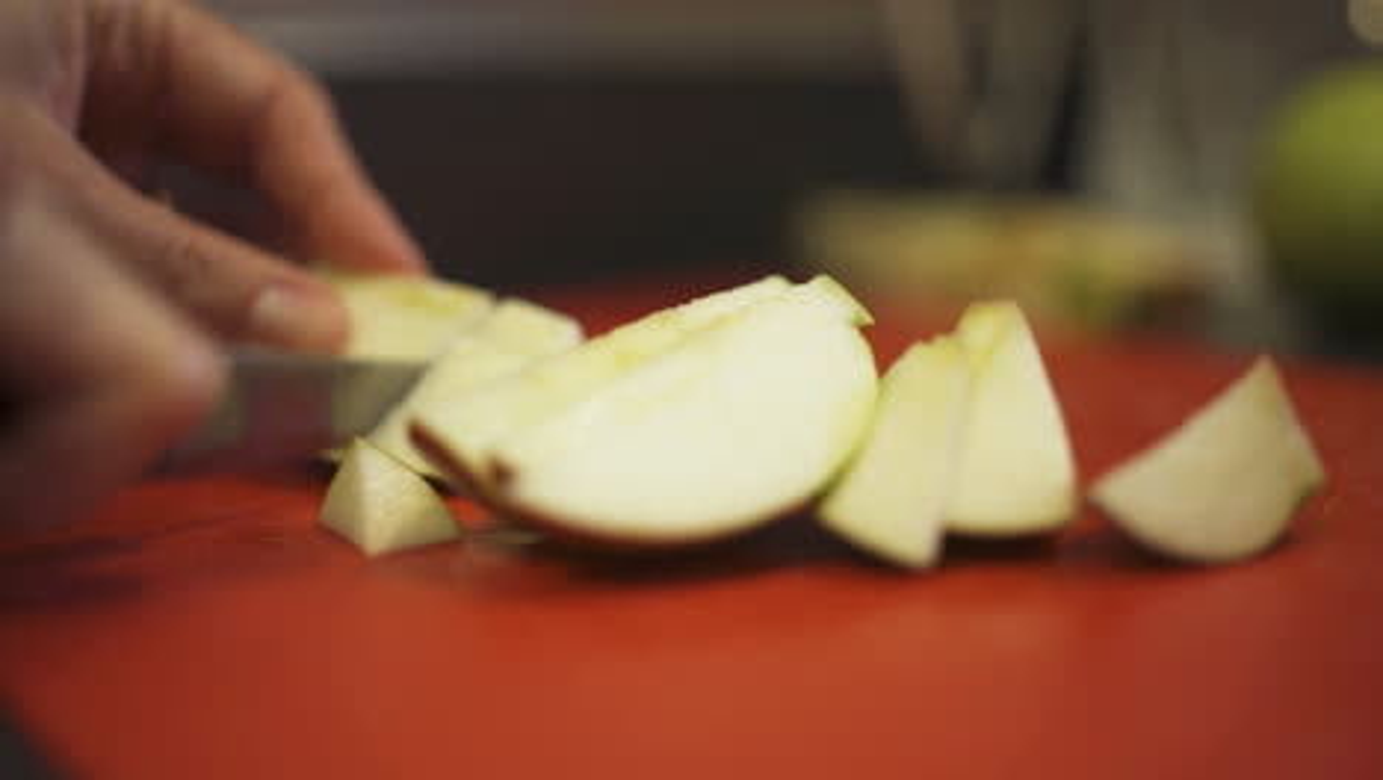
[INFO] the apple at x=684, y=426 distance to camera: 385 mm
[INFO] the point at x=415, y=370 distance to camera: 448 mm
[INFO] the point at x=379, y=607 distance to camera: 380 mm
